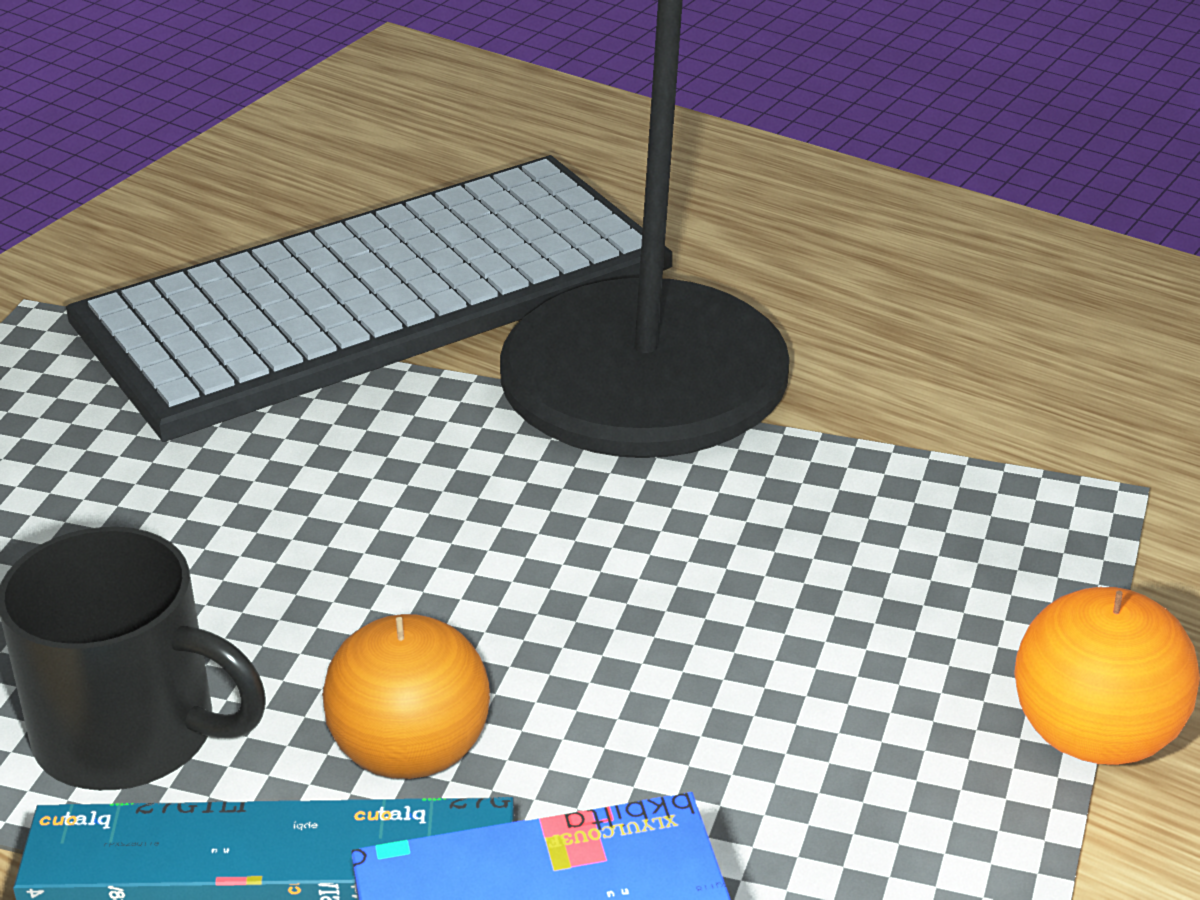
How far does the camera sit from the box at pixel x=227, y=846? That's 81.9 centimetres.
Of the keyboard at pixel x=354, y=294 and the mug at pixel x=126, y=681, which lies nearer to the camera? The mug is closer.
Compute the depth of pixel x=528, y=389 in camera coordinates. Roughly 109.1 centimetres.
